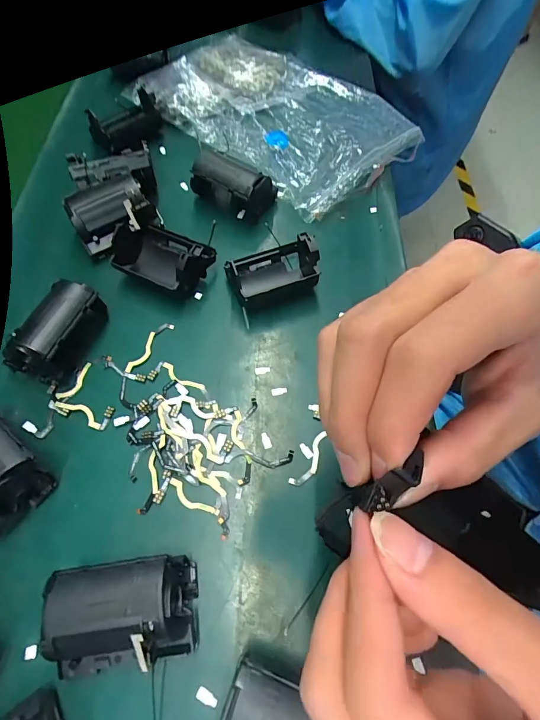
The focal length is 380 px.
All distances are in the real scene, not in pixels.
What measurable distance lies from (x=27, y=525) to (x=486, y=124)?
5.659 feet

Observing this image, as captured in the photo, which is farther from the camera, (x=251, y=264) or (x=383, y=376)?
(x=251, y=264)

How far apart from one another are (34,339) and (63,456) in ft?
0.267

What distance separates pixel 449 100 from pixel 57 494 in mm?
793

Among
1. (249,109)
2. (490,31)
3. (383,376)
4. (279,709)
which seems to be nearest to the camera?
(383,376)

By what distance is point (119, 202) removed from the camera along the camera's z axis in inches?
12.64

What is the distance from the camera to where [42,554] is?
0.765ft

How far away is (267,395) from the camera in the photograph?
280mm

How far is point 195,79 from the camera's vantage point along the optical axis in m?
0.433

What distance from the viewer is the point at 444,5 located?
45.3 centimetres

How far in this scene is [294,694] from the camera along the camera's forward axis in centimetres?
17.3

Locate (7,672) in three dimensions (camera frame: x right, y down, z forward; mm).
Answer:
(-142, 169, 206)

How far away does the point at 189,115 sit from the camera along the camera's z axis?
0.411 meters

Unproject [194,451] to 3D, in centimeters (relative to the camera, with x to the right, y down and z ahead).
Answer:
(-5.2, 6.2, 26.0)

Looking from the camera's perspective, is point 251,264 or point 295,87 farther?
point 295,87

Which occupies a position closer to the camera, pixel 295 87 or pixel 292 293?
pixel 292 293

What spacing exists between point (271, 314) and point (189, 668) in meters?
0.235

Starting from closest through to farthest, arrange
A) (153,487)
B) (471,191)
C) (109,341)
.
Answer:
1. (153,487)
2. (109,341)
3. (471,191)

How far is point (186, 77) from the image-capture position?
16.94 inches

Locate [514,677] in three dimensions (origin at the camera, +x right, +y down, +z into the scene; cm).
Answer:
(5.9, 7.7, 9.2)

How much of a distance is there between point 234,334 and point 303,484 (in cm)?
12.7

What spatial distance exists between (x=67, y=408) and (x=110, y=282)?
0.113 meters

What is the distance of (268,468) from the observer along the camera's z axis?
25.4cm
